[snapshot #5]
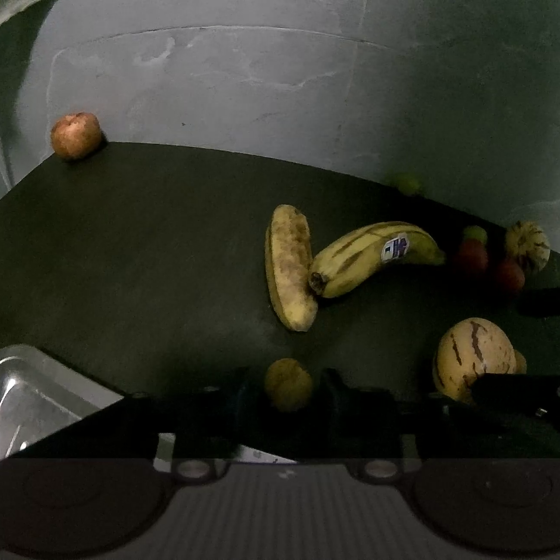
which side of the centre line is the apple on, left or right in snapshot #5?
left
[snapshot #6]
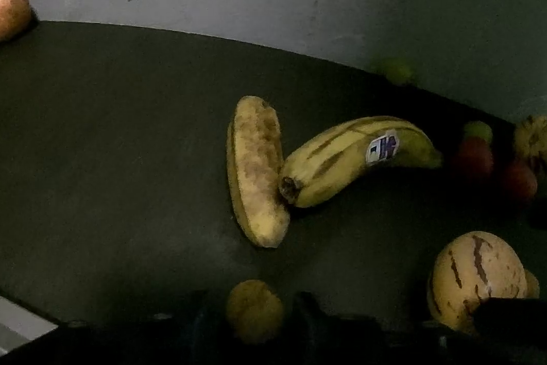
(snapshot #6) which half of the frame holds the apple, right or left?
left
